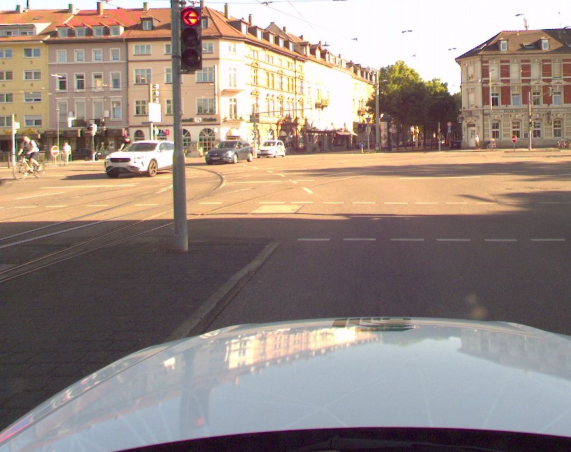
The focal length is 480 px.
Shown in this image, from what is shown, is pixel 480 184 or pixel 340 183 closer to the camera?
pixel 480 184

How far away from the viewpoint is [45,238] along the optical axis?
26.6ft

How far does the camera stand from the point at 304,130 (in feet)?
247

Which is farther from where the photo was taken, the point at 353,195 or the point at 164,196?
the point at 164,196

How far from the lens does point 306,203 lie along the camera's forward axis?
35.3 feet

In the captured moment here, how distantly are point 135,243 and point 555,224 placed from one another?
6642 mm

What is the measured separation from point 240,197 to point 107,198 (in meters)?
3.67

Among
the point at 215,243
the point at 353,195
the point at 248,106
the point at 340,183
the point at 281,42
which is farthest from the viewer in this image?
the point at 281,42

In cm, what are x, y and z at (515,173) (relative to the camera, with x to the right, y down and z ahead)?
(873, -186, 1695)

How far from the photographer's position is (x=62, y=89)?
61967 millimetres

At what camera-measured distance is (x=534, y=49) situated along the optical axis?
50391 mm

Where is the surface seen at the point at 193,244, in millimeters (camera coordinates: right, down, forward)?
(-1207, 207, 7094)

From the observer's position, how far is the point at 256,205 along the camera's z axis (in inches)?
424

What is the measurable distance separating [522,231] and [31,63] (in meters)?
67.5

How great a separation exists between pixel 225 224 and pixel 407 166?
1519 centimetres

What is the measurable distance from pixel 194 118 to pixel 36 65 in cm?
2037

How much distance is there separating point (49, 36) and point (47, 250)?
6423 centimetres

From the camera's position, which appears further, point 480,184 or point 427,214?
point 480,184

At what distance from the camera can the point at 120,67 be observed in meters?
60.0

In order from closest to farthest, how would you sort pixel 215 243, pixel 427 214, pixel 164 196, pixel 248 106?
pixel 215 243 → pixel 427 214 → pixel 164 196 → pixel 248 106

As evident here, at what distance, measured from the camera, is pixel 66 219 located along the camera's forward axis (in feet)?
33.2

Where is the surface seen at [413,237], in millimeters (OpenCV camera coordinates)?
(1944, 174, 7121)

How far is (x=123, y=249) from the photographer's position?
22.8 ft
